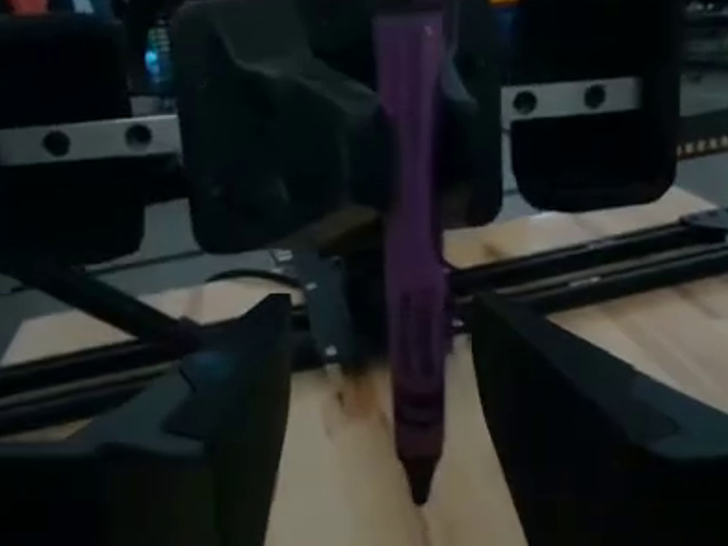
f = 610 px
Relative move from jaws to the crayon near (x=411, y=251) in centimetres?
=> right 0.2 centimetres, then up 1.7 centimetres, then back 1.0 centimetres
